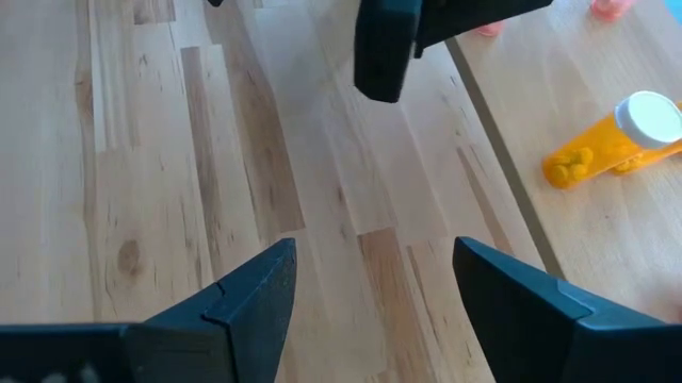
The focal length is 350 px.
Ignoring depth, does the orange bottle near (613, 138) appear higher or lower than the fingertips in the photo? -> In the photo, the orange bottle near (613, 138) appears higher than the fingertips.
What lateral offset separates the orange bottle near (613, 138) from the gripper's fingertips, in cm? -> Just about 11.6 cm to the right.
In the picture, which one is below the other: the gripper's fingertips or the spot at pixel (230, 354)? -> In the picture, the spot at pixel (230, 354) is below the gripper's fingertips.
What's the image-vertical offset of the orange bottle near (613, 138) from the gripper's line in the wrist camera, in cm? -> Estimate: 2.2 cm up.
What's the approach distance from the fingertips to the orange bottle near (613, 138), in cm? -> It's 6.6 cm.
